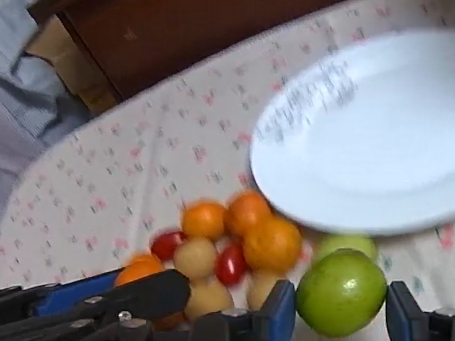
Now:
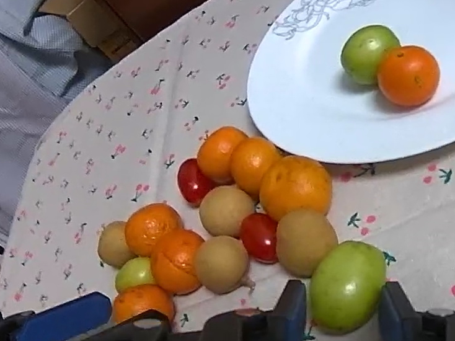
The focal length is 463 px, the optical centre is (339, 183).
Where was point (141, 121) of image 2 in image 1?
[121, 180]
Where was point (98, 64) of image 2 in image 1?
[78, 113]
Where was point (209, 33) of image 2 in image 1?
[188, 103]
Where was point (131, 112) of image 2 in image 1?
[111, 169]
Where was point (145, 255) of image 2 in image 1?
hidden
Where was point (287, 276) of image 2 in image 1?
hidden
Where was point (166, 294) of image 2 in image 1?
out of view
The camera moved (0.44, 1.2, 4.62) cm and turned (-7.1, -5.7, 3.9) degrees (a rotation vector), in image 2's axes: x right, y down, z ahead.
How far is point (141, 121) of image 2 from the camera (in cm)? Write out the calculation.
Match in image 1: (121, 180)
Lens distortion: too large to triangulate
Depth by eye ≈ 36.1 cm
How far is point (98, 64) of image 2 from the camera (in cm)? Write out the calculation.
Match in image 1: (78, 113)
Lens distortion: too large to triangulate
Depth by eye ≈ 66.0 cm
